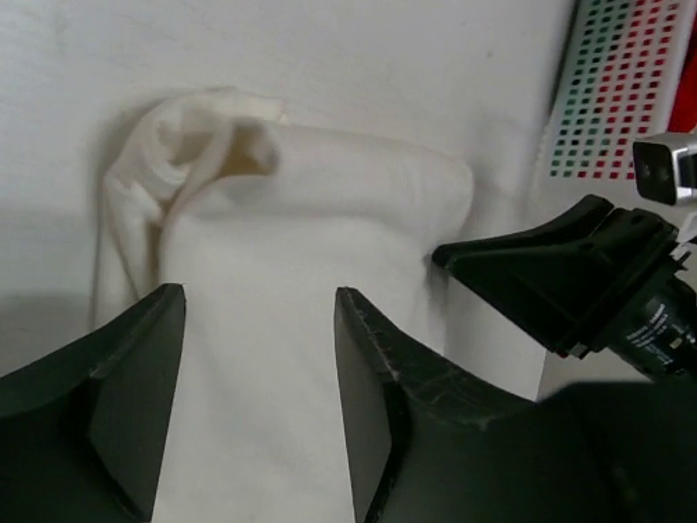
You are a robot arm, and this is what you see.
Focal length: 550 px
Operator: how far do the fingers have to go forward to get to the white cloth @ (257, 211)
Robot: About 7.0 centimetres
